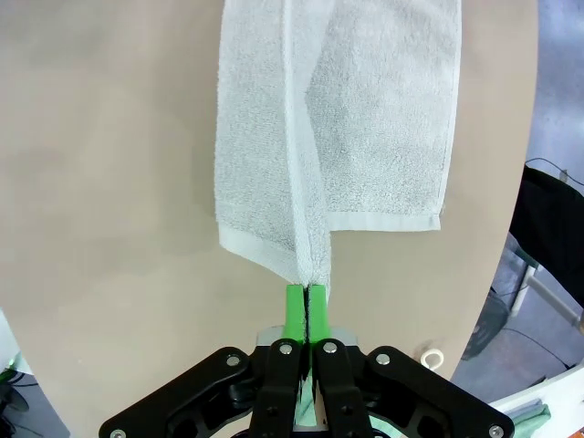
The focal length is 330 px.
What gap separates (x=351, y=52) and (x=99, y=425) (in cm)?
56.6

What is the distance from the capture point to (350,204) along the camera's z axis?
0.278 m

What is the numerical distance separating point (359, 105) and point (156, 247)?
208 mm

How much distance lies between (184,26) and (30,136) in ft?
0.550

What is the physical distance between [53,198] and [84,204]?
3.5 centimetres

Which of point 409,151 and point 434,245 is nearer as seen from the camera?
point 409,151

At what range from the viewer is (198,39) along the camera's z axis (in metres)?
0.215

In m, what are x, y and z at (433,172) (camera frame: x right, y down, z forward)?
(0.126, -0.046, 0.275)

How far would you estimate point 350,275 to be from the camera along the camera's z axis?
0.999ft

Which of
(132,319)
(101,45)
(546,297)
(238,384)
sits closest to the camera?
(238,384)

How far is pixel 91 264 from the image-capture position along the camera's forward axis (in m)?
0.271

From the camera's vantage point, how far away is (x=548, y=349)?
5.978 ft

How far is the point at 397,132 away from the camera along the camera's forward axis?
258 mm

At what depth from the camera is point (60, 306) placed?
11.21 inches

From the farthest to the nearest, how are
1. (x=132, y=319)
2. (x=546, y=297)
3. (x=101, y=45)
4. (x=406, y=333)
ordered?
(x=546, y=297)
(x=406, y=333)
(x=132, y=319)
(x=101, y=45)

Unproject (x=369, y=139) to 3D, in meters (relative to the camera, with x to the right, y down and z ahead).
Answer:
(0.062, -0.068, 0.258)

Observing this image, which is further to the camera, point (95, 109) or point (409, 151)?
point (409, 151)

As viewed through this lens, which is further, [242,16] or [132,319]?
[132,319]

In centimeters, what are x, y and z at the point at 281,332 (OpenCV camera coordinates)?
(-0.4, 4.1, 11.8)

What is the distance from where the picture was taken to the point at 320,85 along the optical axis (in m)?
0.238

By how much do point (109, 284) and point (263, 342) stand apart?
0.237 m

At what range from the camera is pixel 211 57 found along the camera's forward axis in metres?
0.221

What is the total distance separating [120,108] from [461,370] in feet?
6.928
